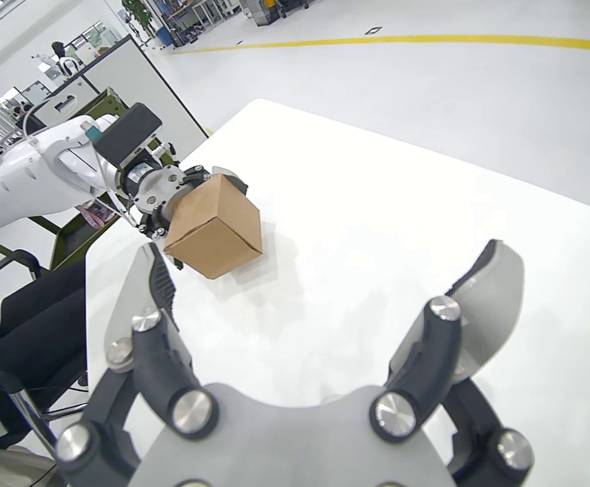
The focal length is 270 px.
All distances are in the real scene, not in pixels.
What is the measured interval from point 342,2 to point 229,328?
337.5 cm

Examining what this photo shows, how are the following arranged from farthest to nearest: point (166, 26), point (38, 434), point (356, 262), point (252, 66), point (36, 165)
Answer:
point (166, 26) > point (252, 66) > point (38, 434) > point (36, 165) > point (356, 262)

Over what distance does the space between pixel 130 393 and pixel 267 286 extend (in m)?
0.28

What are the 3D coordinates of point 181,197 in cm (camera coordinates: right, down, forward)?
(-14.7, -6.1, 35.1)

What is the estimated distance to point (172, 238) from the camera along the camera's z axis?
1.011 feet

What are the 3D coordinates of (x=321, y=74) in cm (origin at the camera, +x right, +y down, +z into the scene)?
(18.4, -118.6, 177.6)

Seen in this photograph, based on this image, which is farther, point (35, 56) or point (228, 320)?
point (35, 56)

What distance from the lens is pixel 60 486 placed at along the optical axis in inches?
24.90

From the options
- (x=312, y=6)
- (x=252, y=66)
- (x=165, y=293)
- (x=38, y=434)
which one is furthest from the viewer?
(x=312, y=6)

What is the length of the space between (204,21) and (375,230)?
502.0 cm

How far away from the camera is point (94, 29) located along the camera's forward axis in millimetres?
4024

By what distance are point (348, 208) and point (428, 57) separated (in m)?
1.66

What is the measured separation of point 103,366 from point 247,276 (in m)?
0.28

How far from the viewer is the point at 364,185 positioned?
373 millimetres

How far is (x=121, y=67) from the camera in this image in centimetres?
127.7

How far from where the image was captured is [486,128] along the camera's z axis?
103.4cm

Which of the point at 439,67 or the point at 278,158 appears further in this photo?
the point at 439,67

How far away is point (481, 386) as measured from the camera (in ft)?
0.68

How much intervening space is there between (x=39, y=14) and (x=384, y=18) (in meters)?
5.66

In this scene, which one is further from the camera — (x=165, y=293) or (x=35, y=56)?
(x=35, y=56)

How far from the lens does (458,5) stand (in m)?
1.61

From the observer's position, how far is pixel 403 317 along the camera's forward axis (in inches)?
10.32

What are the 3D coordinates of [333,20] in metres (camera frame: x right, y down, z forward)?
(0.345, -2.067, 2.265)
